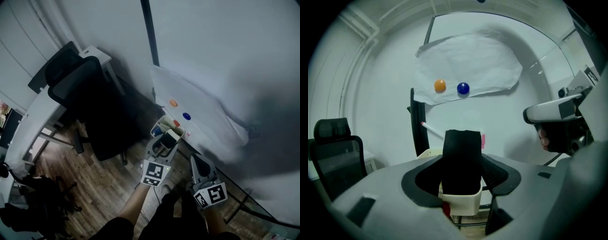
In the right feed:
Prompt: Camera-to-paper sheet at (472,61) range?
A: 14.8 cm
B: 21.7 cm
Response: A

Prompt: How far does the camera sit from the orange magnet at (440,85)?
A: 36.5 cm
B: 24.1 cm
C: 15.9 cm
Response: C

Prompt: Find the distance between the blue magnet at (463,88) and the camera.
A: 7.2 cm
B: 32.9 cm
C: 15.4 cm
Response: C

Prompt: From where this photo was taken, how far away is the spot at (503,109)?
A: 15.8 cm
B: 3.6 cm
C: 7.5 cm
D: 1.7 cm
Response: A

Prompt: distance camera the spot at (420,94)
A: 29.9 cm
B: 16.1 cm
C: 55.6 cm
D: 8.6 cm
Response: B

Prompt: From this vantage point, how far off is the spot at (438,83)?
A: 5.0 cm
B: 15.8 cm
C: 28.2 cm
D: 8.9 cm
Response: B

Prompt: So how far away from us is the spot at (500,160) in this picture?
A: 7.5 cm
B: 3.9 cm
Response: A

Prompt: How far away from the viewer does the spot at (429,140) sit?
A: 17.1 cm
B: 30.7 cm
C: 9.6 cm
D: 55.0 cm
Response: A

